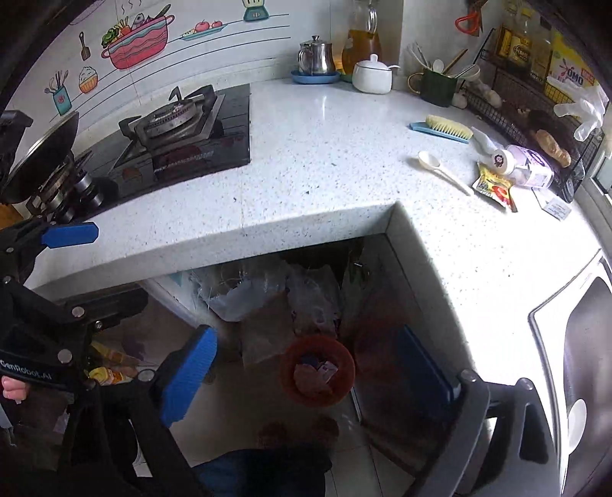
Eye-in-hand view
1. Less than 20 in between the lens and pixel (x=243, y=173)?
yes
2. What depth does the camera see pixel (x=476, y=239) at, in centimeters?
Looks like 16.9 cm.
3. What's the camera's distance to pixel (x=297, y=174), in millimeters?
Pixel (x=297, y=174) sits about 216 mm away.
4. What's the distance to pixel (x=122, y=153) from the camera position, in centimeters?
27.7 cm, roughly.
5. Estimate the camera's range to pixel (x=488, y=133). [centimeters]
Somewhere near 31.6 cm.
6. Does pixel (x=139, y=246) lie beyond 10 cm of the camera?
yes
